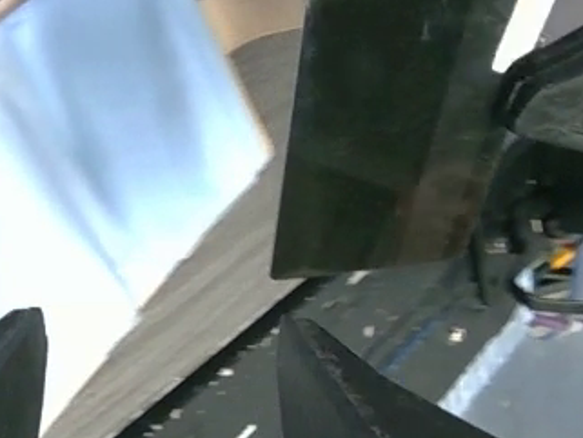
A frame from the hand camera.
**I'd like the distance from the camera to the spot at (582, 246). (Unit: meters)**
0.559 m

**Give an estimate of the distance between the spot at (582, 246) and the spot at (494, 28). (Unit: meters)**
0.423 m

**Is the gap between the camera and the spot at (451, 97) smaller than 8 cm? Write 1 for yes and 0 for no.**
0

